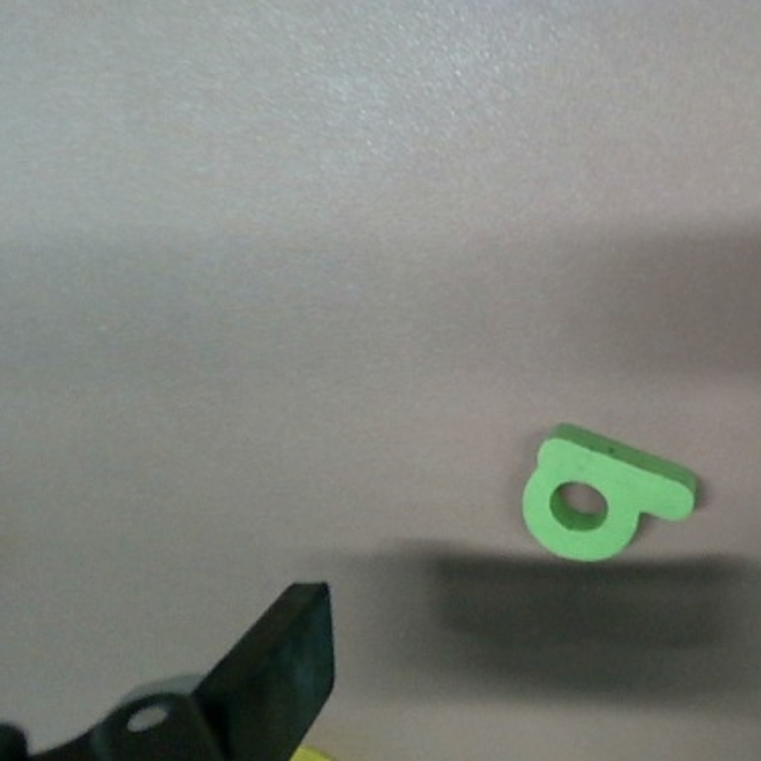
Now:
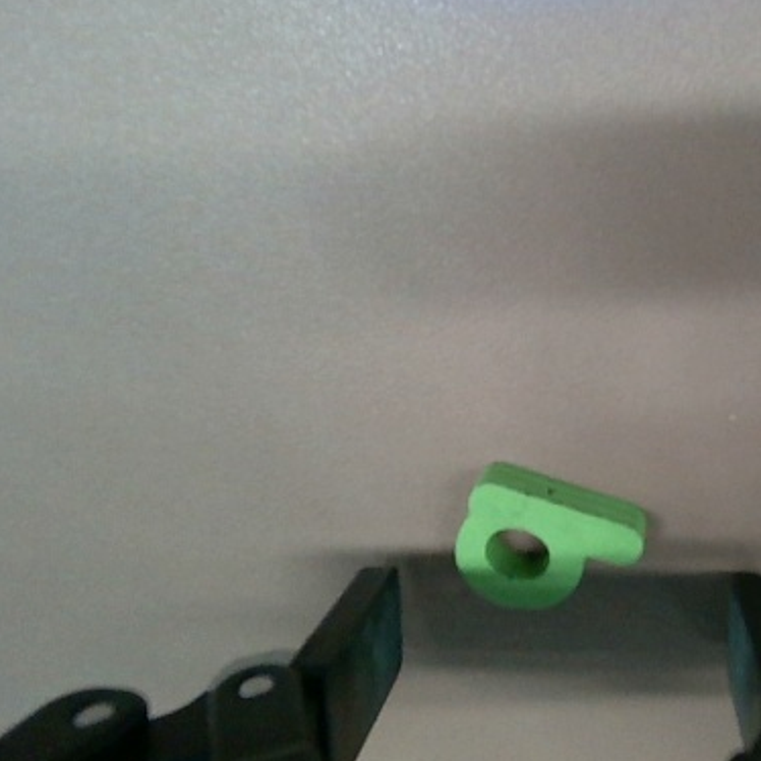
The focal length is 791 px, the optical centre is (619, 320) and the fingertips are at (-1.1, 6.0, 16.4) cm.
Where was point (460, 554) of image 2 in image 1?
[527, 504]
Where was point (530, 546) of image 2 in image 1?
[588, 504]
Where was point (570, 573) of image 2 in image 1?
[626, 526]
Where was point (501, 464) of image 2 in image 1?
[567, 425]
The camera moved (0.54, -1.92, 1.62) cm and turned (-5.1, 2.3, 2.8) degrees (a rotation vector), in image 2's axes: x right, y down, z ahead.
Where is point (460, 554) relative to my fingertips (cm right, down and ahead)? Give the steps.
Same point in image 1: (527, 504)
Lens distortion: small
With the camera's turn undone = (527, 504) rotated by (5.1, -2.3, -2.8) degrees = (504, 437)
Disparity in y = 437 - 554 = -117 px
Pixels from centre = 437 - 320 = 117 px
Depth = (focal length * move down - pixels from centre * move ahead) / disparity = (791 * (-1.92) - 117 * 1.62) / (-117) = (-1518.72 - 189.54) / (-117) = -1708.26 / (-117) = 14.6 cm
Right of the camera = (x - centre x) * depth / focal length = (460 - 619) * 14.6 / 791 = -2.9 cm
Down from the camera = (y - centre y) * depth / focal length = (554 - 320) * 14.6 / 791 = 4.3 cm
Offset = (right, down, depth) - fingertips = (-2.9, 4.3, 14.6) - (-1.1, 6.0, 16.4) = (-1.8, -1.7, -1.8) cm
Between the fingers? no
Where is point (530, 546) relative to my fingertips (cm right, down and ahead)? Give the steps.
Same point in image 1: (588, 504)
Lens distortion: small
With the camera's turn undone = (588, 504) rotated by (5.1, -2.3, -2.8) degrees = (564, 433)
Disparity in y = 433 - 546 = -113 px
Pixels from centre = 433 - 320 = 113 px
Depth = (focal length * move down - pixels from centre * move ahead) / disparity = (791 * (-1.92) - 113 * 1.62) / (-113) = (-1518.72 - 183.06) / (-113) = -1701.78 / (-113) = 15.1 cm
Right of the camera = (x - centre x) * depth / focal length = (530 - 619) * 15.1 / 791 = -1.7 cm
Down from the camera = (y - centre y) * depth / focal length = (546 - 320) * 15.1 / 791 = 4.3 cm
Offset = (right, down, depth) - fingertips = (-1.7, 4.3, 15.1) - (-1.1, 6.0, 16.4) = (-0.6, -1.7, -1.3) cm
Between the fingers? no
